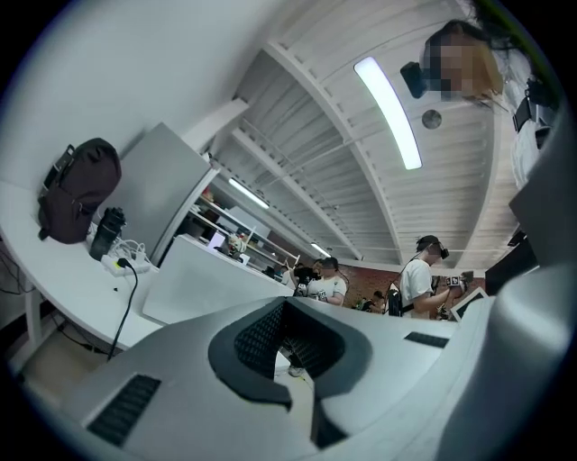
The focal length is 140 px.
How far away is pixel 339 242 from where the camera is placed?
456.6 centimetres

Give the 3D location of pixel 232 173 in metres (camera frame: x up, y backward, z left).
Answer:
(1.555, -3.485, 1.548)

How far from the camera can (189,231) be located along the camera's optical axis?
101.21 inches

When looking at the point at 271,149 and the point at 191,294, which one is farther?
the point at 271,149

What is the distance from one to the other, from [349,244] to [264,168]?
3434 mm

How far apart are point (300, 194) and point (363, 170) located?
1.459 metres

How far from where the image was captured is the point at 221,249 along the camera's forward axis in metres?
1.875

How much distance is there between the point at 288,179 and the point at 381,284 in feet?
13.860

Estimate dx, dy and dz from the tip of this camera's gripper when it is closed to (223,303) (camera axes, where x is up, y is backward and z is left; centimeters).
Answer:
(-17.6, -25.1, 20.5)

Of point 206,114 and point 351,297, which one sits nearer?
point 206,114

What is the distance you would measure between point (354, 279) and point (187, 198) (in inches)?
206.42

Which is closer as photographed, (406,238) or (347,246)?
(406,238)

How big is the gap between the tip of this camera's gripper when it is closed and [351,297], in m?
5.180

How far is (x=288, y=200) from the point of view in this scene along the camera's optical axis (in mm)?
3656

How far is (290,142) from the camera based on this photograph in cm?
200.6

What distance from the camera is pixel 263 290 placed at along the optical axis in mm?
436

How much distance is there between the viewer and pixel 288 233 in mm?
4864

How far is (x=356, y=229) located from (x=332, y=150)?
2.529 meters

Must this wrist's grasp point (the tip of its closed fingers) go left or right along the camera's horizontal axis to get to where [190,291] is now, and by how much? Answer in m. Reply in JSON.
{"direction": "left", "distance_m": 0.276}

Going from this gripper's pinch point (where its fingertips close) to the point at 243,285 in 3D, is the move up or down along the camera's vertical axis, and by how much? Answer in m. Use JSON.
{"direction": "down", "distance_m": 0.127}

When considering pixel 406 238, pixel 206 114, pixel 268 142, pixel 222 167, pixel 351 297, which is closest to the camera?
pixel 206 114

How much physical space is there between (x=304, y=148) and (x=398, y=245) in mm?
3213

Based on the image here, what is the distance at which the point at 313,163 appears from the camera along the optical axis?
221.3cm

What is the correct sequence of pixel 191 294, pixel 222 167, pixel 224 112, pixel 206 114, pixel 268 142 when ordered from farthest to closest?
pixel 222 167
pixel 268 142
pixel 224 112
pixel 206 114
pixel 191 294

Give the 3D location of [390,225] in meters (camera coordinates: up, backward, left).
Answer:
(0.068, -2.384, -2.099)

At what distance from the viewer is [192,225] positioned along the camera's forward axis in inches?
102.70

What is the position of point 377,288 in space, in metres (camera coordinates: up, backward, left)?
(-1.927, -3.704, -2.878)
